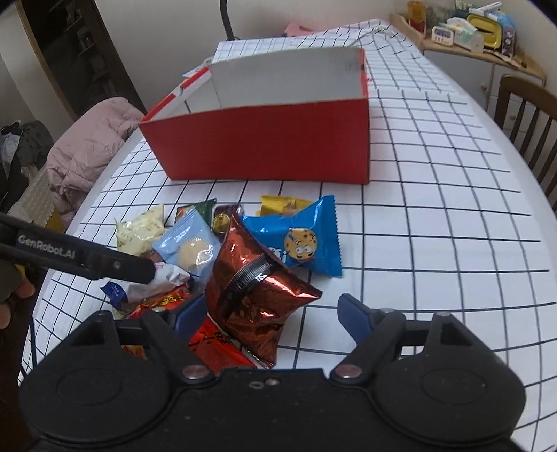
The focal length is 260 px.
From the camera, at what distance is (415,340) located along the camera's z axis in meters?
0.080

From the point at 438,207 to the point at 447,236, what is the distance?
39 millimetres

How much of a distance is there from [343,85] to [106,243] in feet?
1.448

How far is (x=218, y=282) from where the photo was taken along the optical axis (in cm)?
17.1

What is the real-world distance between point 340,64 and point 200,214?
1.030 feet

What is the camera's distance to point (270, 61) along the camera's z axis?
1.180 feet

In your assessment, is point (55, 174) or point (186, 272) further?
point (55, 174)

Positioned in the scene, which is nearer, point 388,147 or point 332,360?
point 332,360

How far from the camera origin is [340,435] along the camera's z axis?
37 mm

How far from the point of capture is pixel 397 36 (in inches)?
22.59

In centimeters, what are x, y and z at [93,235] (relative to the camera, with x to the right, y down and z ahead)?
(-28.5, -0.2, 33.8)

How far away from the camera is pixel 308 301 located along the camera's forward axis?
5.97 inches

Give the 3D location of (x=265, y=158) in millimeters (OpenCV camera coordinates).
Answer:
(-9, -88, 281)

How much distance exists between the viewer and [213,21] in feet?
2.573

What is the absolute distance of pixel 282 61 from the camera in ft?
1.166

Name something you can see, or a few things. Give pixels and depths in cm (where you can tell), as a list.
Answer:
- wooden chair (531, 95)
- blue cookie packet (299, 239): 20.3 cm
- tablecloth (434, 226): 22.6 cm
- cluttered side shelf (480, 31)
- pink jacket (87, 153): 80.0 cm
- red packet (212, 341): 16.4 cm

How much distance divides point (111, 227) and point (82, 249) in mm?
264

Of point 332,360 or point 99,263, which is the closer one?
point 99,263
